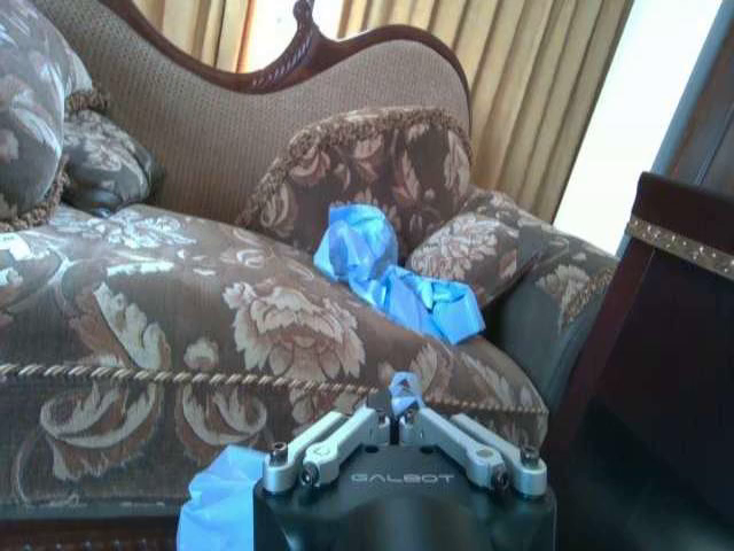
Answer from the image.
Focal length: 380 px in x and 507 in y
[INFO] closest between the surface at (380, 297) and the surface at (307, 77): surface at (380, 297)
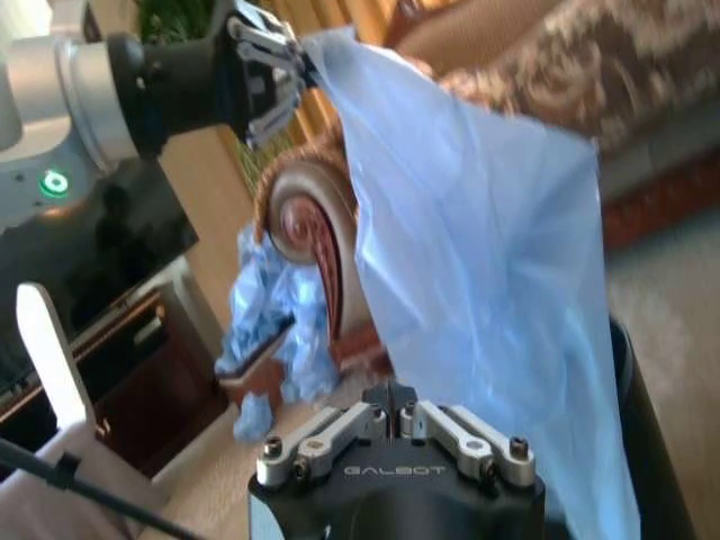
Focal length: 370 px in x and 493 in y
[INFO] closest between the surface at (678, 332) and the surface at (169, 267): surface at (678, 332)
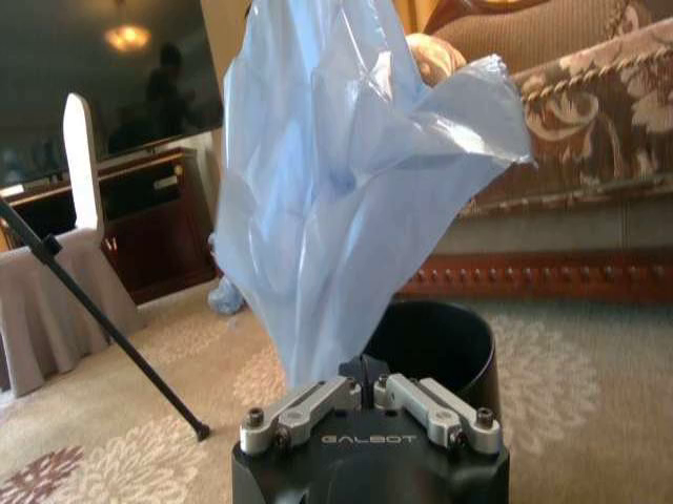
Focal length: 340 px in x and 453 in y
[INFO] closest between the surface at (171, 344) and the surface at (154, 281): surface at (171, 344)
